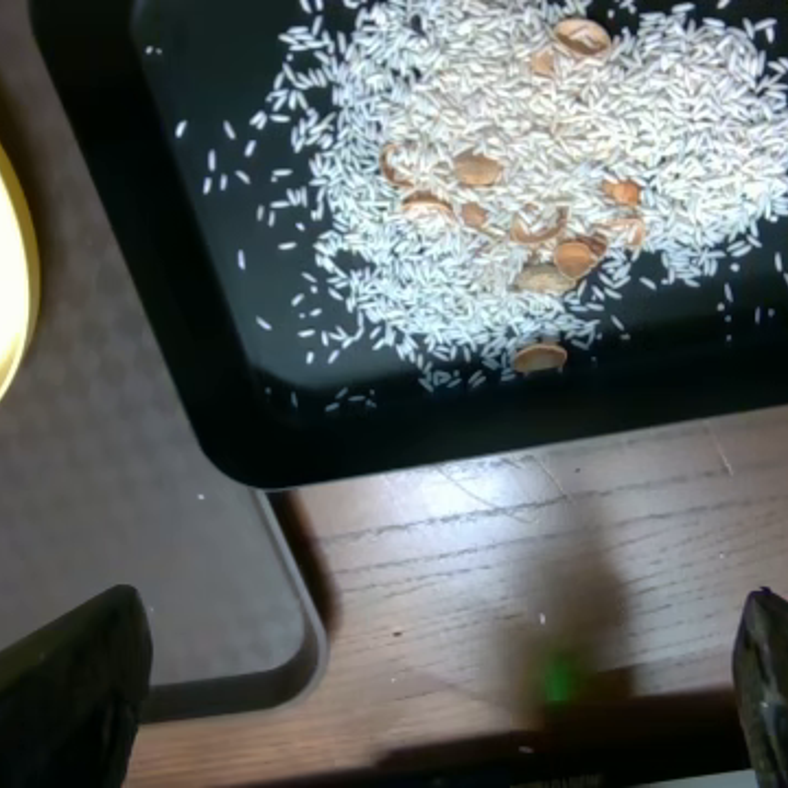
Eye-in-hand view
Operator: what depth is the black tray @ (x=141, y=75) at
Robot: 0.248 metres
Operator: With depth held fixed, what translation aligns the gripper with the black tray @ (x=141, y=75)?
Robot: Left 0.104 metres / up 0.069 metres
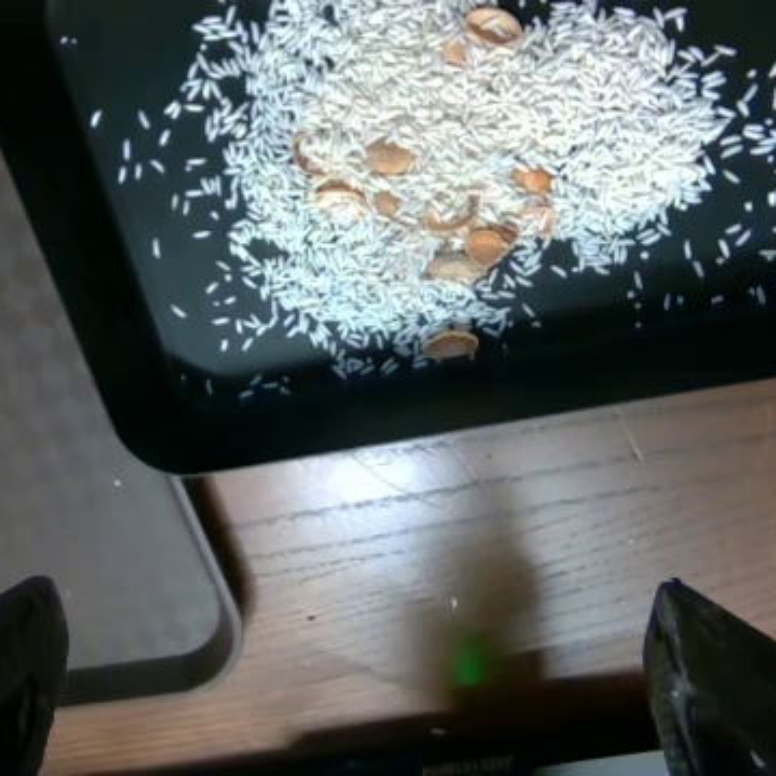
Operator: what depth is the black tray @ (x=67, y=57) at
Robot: 0.246 metres
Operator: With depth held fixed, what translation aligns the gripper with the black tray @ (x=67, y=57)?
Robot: Left 0.100 metres / up 0.075 metres
